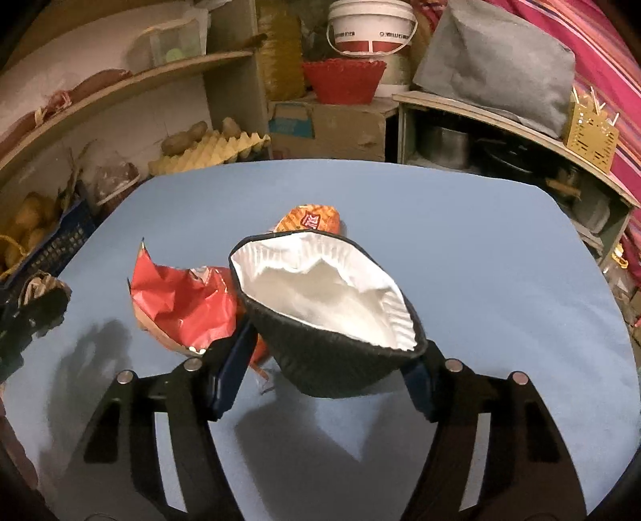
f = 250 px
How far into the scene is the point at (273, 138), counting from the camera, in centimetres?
Roughly 65.8 centimetres.
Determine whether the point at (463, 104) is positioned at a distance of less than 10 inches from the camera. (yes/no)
No.
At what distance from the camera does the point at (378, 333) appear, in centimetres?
Roughly 8.0 centimetres.
